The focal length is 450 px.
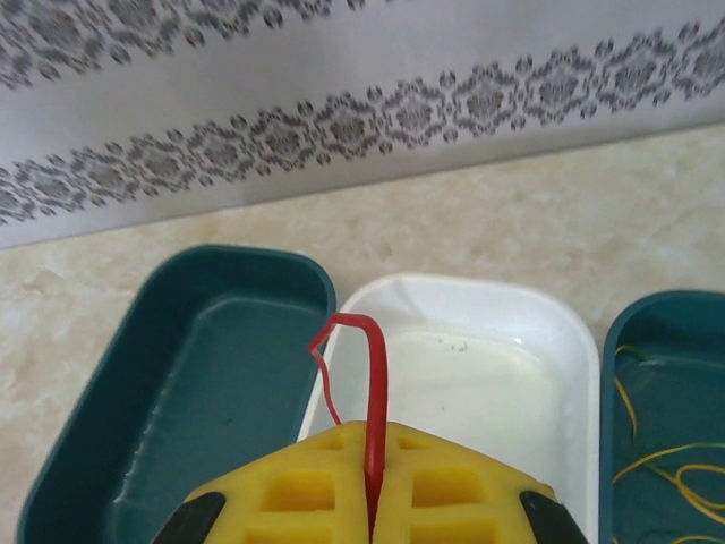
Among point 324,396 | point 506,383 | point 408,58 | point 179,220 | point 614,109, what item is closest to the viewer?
point 324,396

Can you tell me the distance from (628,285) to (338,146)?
0.879 ft

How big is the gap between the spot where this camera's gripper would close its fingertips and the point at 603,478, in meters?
0.19

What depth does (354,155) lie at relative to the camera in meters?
0.42

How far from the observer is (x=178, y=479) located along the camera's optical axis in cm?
33.0

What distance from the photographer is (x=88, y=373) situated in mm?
398

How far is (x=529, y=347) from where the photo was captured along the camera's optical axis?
1.054 feet

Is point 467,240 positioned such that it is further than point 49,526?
Yes

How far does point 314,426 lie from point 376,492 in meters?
0.22

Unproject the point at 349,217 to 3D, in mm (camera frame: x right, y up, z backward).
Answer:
(-13, 58, -430)

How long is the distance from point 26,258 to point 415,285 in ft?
1.48

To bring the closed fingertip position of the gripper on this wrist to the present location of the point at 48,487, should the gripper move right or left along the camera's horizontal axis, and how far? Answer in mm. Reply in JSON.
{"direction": "left", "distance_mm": 205}

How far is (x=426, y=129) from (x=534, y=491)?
371mm

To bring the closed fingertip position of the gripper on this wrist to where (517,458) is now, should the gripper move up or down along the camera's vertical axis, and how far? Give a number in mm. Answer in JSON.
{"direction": "down", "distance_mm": 85}

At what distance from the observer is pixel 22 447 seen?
37.4 centimetres

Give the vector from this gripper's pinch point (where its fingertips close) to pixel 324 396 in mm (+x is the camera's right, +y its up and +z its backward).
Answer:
(-25, -40, -189)

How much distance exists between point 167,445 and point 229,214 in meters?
0.23

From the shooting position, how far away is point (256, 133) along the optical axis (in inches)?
15.39

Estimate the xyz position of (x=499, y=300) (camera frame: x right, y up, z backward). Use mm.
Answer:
(91, -16, -299)

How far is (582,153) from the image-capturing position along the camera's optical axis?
0.41 meters

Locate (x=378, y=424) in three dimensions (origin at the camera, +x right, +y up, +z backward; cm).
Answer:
(0.3, -2.5, -7.7)

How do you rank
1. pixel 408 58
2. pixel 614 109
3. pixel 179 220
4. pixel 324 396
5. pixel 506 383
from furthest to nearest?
1. pixel 179 220
2. pixel 614 109
3. pixel 408 58
4. pixel 506 383
5. pixel 324 396

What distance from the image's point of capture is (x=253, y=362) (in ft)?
1.21

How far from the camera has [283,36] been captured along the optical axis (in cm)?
32.1

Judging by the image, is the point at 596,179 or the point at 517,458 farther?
the point at 596,179

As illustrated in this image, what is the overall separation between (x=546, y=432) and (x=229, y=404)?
0.774 ft

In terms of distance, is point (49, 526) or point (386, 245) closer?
point (49, 526)
